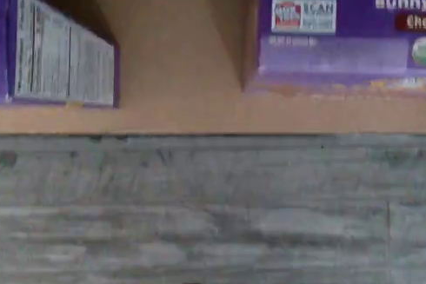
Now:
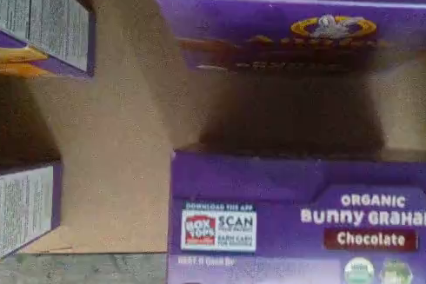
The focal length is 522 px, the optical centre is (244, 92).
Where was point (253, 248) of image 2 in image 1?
[333, 30]
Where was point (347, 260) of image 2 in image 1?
[414, 41]
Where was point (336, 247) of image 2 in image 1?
[406, 29]
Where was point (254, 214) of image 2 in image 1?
[334, 0]
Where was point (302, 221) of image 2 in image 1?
[376, 6]
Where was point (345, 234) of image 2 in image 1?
[413, 18]
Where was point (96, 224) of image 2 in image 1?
[151, 107]
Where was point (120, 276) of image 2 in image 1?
[166, 170]
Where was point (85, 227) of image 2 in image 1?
[140, 110]
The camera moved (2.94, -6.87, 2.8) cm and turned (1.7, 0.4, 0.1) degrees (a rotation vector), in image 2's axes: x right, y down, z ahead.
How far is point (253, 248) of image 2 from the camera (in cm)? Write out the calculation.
In image 1: (333, 30)
Lens distortion: small
With the camera's turn undone = (333, 30) rotated by (-1.7, -0.4, -0.1) degrees = (329, 46)
Parallax in y = 46 - 248 = -202 px
Pixels from centre = 46 - 92 = -46 px
Depth = (focal length * move down - pixels from centre * move ahead) / parallax = (522 * (-6.87) - (-46) * 2.8) / (-202) = (-3586.14 - (-128.8)) / (-202) = -3457.34 / (-202) = 17.1 cm
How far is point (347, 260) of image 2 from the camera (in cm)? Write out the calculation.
In image 1: (414, 41)
Lens distortion: small
With the camera's turn undone = (414, 41) rotated by (-1.7, -0.4, -0.1) degrees = (409, 56)
Parallax in y = 56 - 260 = -204 px
Pixels from centre = 56 - 92 = -36 px
Depth = (focal length * move down - pixels from centre * move ahead) / parallax = (522 * (-6.87) - (-36) * 2.8) / (-204) = (-3586.14 - (-100.8)) / (-204) = -3485.34 / (-204) = 17.1 cm
